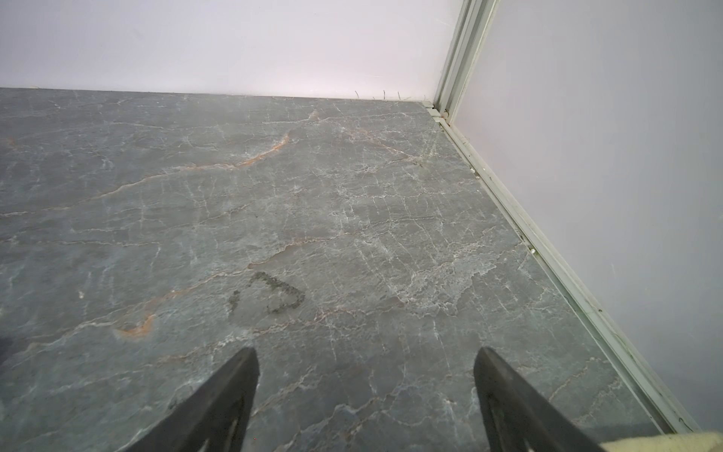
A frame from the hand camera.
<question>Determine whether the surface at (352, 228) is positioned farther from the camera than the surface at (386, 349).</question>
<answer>yes</answer>
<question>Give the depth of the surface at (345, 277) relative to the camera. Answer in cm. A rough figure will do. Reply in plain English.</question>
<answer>About 20 cm.</answer>
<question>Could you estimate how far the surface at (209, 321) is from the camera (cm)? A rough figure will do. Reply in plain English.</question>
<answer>16 cm or so.</answer>
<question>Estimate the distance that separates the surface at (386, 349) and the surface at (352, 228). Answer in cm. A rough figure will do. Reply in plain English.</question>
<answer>Estimated: 10 cm.</answer>
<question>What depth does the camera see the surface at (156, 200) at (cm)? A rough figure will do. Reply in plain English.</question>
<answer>22 cm or so.</answer>
